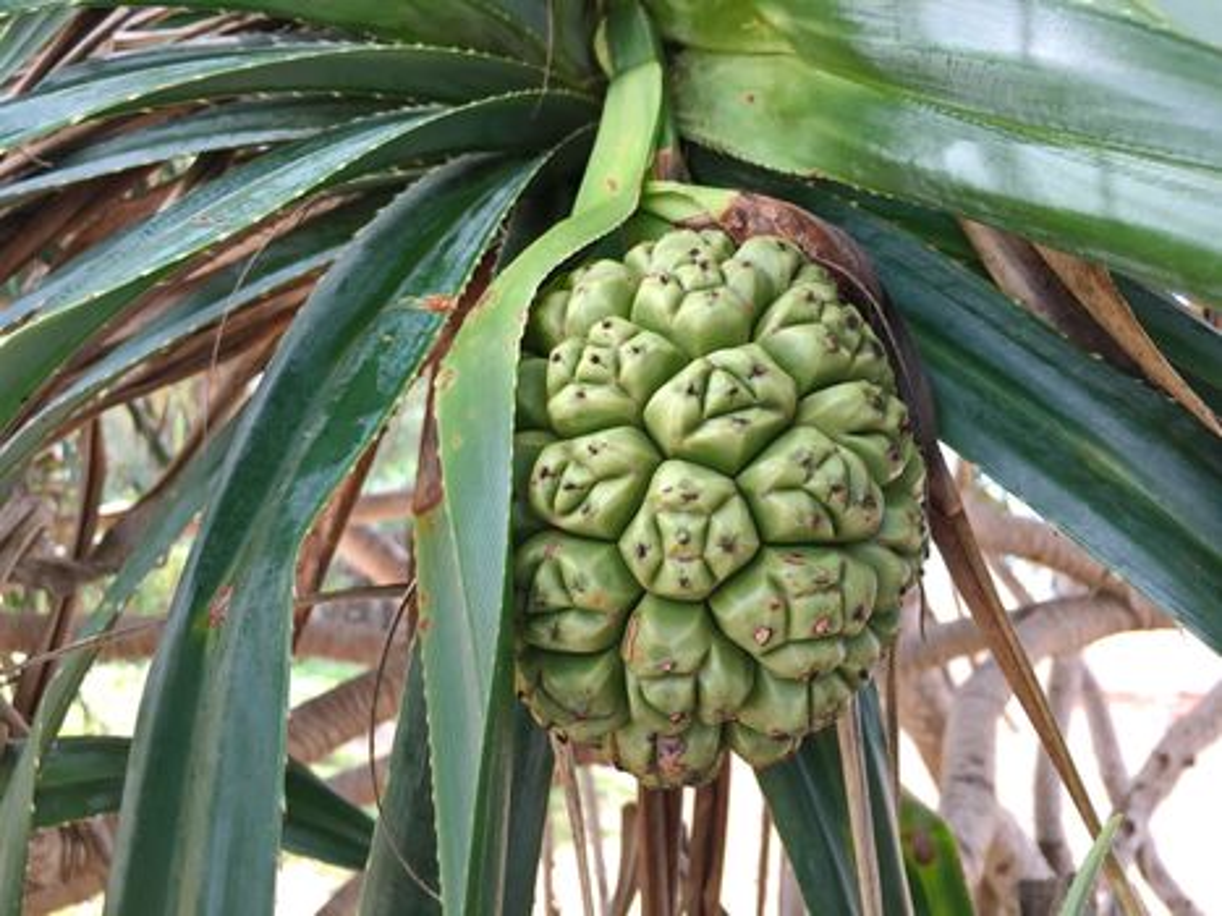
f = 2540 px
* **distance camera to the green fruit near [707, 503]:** 86.4cm
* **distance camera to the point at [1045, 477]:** 93.0cm
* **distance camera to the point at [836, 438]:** 88.4cm
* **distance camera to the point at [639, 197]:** 93.6cm
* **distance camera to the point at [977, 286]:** 95.6cm
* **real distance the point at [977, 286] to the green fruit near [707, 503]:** 16.1cm
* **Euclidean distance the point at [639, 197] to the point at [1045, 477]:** 18.1cm
